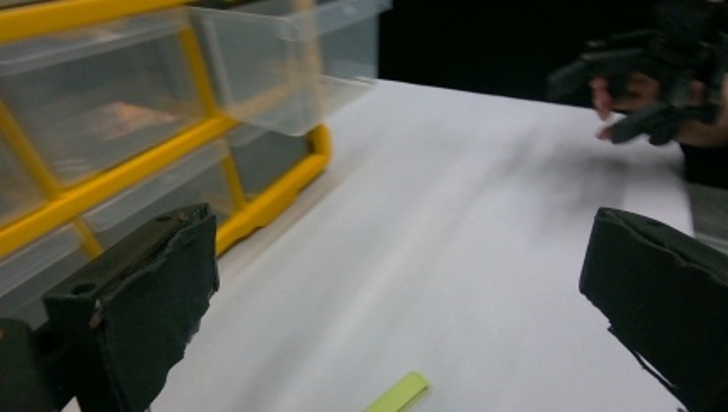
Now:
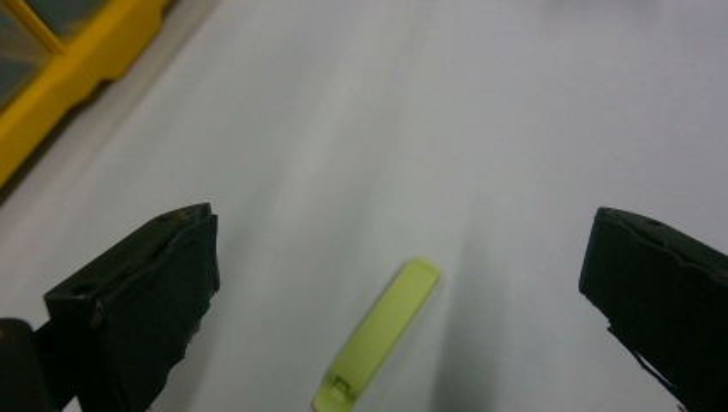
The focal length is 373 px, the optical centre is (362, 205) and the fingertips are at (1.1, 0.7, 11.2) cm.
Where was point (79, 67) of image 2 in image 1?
[249, 219]
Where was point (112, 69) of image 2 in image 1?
[263, 221]
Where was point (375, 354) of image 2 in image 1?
out of view
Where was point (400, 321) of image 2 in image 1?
[394, 408]
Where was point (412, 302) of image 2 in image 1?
[405, 398]
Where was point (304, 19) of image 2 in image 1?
[382, 209]
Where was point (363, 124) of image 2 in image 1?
[402, 282]
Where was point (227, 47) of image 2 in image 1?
[331, 219]
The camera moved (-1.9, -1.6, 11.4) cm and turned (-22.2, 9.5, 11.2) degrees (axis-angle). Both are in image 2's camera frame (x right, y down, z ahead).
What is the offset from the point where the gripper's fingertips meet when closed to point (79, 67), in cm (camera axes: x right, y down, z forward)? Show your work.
Same point in image 1: (249, 219)
Lens distortion: small
Corrected for the turn = (249, 219) rotated by (22.2, -9.5, -11.2) degrees = (159, 97)
Parallax in x = 159 − 79 = 80 px
Pixels from centre = 159 − 362 = -203 px
Depth = (focal length × move right − pixels from centre × move ahead) ÷ parallax = (373 × (-1.9) − (-203) × 11.4) ÷ 80 = (-708.7 − (-2314.2)) ÷ 80 = 1605.5 ÷ 80 = 20.1 cm
Right of the camera ≈ -15.4 cm
Down from the camera ≈ -7.5 cm
Offset = (right, down, depth) − fingertips = (-15.4, -7.5, 20.1) − (1.1, 0.7, 11.2) = (-16.5, -8.2, 8.9) cm
If I closed now, would that point be between the fingertips? no
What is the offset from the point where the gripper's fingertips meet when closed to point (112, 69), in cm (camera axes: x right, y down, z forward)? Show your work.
Same point in image 1: (263, 221)
Lens distortion: small
Corrected for the turn = (263, 221) rotated by (22.2, -9.5, -11.2) degrees = (176, 97)
Parallax in x = 176 − 112 = 64 px
Pixels from centre = 176 − 362 = -186 px
Depth = (focal length × move right − pixels from centre × move ahead) ÷ parallax = (373 × (-1.9) − (-186) × 11.4) ÷ 64 = (-708.7 − (-2120.4)) ÷ 64 = 1411.7 ÷ 64 = 22.1 cm
Right of the camera ≈ -15.0 cm
Down from the camera ≈ -8.1 cm
Offset = (right, down, depth) − fingertips = (-15.0, -8.1, 22.1) − (1.1, 0.7, 11.2) = (-16.1, -8.8, 10.9) cm
If I closed now, would that point be between the fingertips? no
